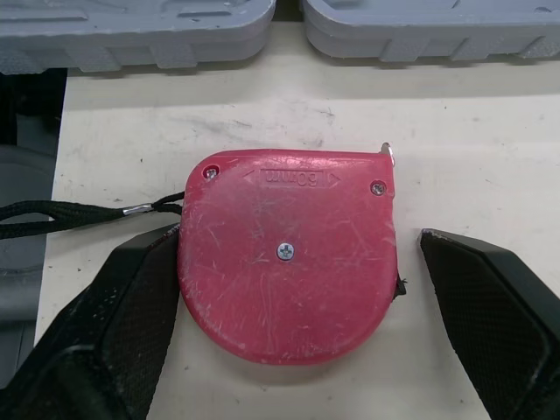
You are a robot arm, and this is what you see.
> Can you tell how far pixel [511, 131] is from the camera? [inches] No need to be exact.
5 inches
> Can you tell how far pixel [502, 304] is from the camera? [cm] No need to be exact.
7 centimetres
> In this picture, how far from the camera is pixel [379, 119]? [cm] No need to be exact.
12 centimetres
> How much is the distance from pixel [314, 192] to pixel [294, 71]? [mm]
55 millimetres
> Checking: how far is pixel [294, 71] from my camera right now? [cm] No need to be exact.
12 centimetres
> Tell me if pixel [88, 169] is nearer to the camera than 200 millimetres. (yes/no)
yes
